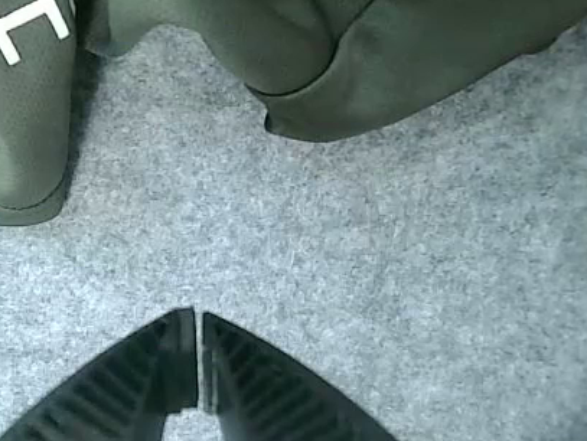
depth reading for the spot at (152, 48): 195 mm
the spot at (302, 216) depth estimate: 215 mm
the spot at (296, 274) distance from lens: 222 mm
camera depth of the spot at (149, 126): 203 mm
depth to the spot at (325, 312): 227 mm
